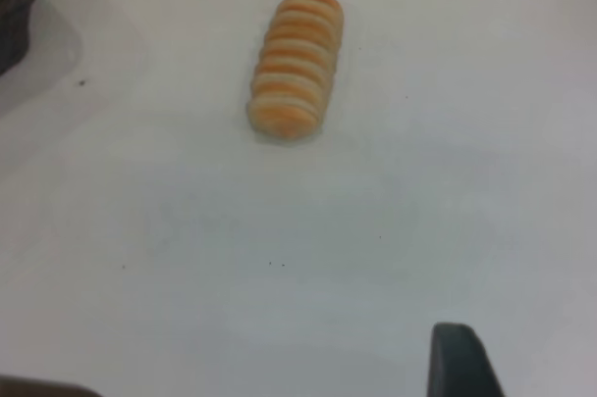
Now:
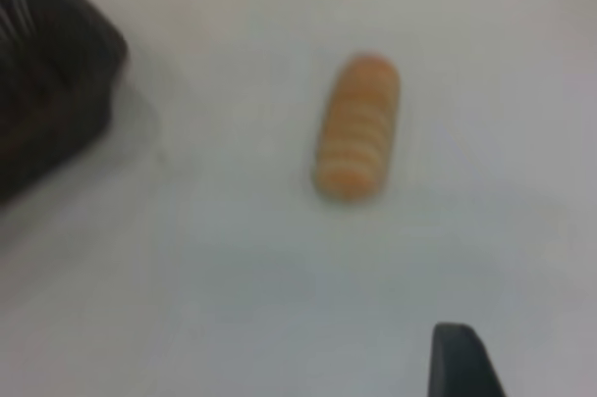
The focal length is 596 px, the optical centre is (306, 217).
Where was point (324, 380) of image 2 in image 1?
[253, 323]
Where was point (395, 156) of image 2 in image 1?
[335, 96]
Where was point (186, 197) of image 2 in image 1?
[110, 129]
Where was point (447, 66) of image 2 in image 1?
[392, 5]
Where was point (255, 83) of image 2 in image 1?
[190, 10]
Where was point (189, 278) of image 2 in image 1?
[112, 216]
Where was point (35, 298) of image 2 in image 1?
out of view
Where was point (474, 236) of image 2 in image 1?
[411, 181]
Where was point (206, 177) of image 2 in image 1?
[133, 109]
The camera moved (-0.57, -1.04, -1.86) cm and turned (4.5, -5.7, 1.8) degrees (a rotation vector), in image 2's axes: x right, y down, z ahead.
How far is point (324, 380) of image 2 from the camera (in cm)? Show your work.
Match in image 1: (253, 323)
Lens distortion: small
Corrected for the turn = (253, 323) rotated by (-4.5, 5.7, -1.8) degrees = (316, 372)
Parallax in x = 316 - 324 = -8 px, too small to triangulate
Depth by eye ≈ 43.9 cm
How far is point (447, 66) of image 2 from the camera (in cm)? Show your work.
Match in image 1: (392, 5)
Lens distortion: small
Corrected for the turn = (392, 5) rotated by (-4.5, 5.7, -1.8) degrees = (445, 50)
Parallax in y = 50 - 66 = -16 px
Pixels from centre = 50 - 217 = -167 px
Depth = (focal length · move down - pixels from centre · move ahead) / parallax = (596 · (-1.04) - (-167) · (-1.86)) / (-16) = (-619.84 - 310.62) / (-16) = -930.46 / (-16) = 58.2 cm
